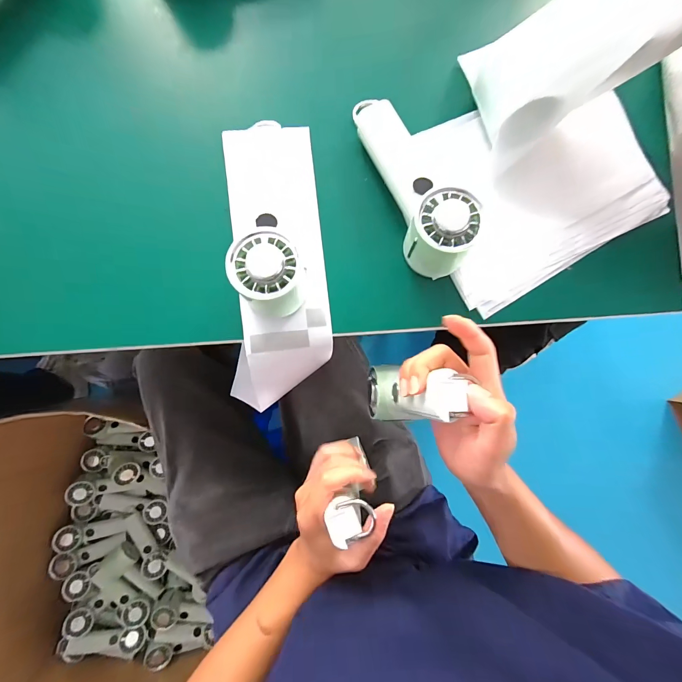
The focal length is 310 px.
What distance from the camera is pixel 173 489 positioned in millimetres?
454

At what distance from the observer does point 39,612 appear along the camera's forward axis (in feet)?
2.399

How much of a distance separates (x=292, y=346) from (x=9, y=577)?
90.6cm

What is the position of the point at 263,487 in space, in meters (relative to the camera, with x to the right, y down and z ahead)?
(-0.117, 0.221, 0.472)

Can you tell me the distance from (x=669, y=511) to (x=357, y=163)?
1870mm

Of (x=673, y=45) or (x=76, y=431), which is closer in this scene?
(x=673, y=45)

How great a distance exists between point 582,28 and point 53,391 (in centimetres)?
124.2

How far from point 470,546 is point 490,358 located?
31.4 cm

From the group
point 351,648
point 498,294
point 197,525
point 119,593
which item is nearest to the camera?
point 351,648

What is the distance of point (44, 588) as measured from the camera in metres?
0.744

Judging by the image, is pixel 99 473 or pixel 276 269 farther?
pixel 99 473

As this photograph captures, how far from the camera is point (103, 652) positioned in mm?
776

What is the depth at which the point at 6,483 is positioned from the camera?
66.5 centimetres

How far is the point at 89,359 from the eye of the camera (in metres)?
0.922

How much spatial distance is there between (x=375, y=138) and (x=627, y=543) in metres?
2.160

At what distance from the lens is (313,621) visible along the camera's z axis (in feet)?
0.920

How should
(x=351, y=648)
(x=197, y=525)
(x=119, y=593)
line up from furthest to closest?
(x=119, y=593), (x=197, y=525), (x=351, y=648)

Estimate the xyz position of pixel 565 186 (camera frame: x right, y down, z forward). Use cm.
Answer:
(24.3, -16.8, 34.0)

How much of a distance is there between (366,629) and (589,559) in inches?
8.92

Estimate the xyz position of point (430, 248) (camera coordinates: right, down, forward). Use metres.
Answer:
(0.078, -0.081, 0.274)

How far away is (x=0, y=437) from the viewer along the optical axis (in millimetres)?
642

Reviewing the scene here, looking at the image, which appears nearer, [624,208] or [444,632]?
[444,632]

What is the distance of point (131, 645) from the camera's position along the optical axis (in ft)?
2.530
